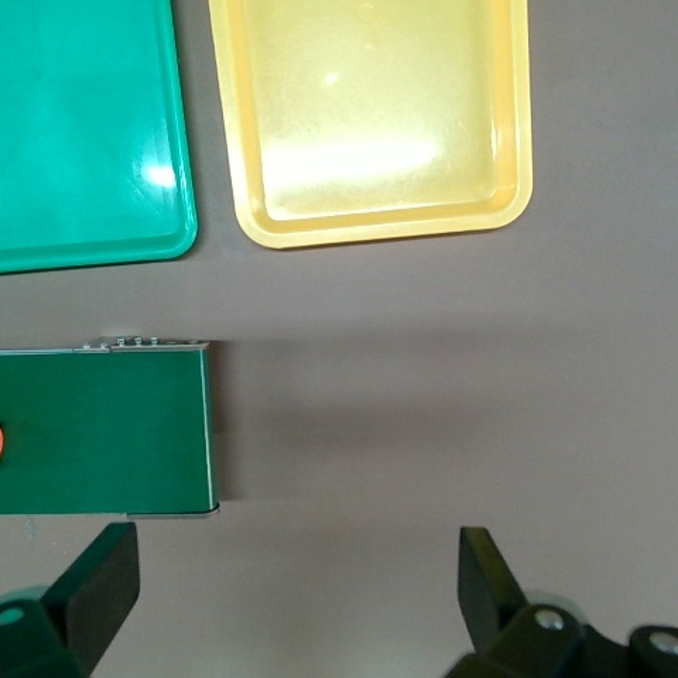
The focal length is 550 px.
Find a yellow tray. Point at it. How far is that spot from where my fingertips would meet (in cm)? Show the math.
Where the fingertips would meet: at (303, 540), depth ~ 16.4 cm
Yellow tray: at (379, 113), depth ~ 49.6 cm
Ahead = object depth - fingertip depth = 49.6 - 16.4 = 33.2 cm
Right of the fingertips ~ 4.7 cm
Down from the fingertips ~ -26.7 cm
Straight-line distance = sqrt(ahead**2 + right**2 + down**2) = sqrt(33.2**2 + 4.7**2 + (-26.7)**2) = 42.9 cm
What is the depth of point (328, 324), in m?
0.53
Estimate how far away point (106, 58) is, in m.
0.49
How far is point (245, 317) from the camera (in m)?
0.53
